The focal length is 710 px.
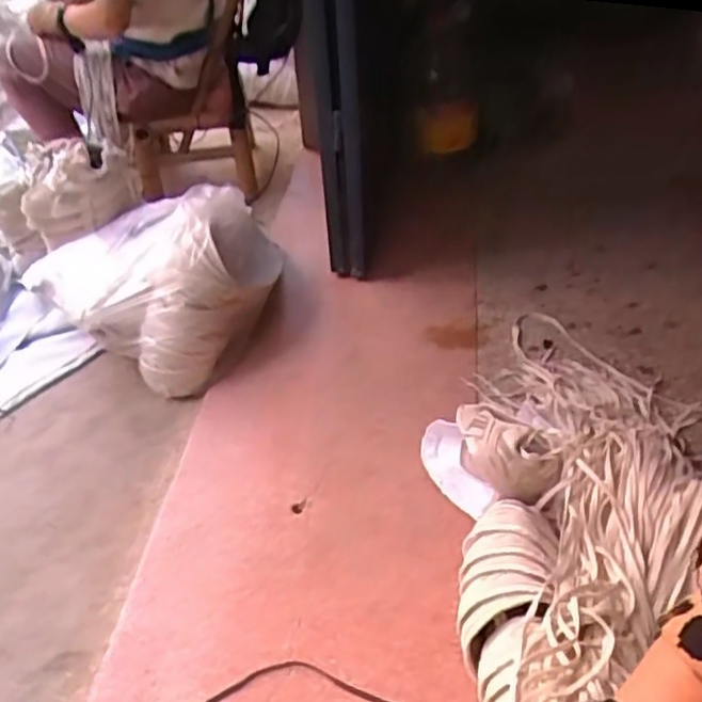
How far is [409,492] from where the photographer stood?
114.4 centimetres

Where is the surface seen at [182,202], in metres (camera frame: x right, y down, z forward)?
(-0.329, -0.291, 1.391)

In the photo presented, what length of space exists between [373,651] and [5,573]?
56.5 centimetres

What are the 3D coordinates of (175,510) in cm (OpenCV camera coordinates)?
(-27.7, 25.2, 112.4)

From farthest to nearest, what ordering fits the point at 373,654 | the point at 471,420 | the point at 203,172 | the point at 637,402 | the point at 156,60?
the point at 203,172
the point at 156,60
the point at 637,402
the point at 471,420
the point at 373,654

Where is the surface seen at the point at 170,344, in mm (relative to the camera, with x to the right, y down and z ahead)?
(-330, -13, 1298)

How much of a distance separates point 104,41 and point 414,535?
1.271 metres

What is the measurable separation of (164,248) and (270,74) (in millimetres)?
746

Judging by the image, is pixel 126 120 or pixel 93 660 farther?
pixel 126 120

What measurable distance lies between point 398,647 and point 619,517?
336mm

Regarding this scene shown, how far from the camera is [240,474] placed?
1.186 m

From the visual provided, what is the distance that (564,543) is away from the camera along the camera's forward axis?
929mm

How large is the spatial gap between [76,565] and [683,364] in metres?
1.142

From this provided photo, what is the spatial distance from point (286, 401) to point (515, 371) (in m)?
0.445

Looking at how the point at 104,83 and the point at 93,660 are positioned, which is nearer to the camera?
the point at 93,660

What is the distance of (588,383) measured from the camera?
52.63 inches

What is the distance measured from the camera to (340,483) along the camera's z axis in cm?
116.6

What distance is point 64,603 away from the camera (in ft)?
3.342

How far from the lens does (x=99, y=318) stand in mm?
1295

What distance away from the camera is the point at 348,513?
3.639 feet

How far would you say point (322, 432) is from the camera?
126.1cm

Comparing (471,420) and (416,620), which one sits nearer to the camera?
(416,620)

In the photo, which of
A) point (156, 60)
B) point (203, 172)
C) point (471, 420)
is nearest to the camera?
point (471, 420)
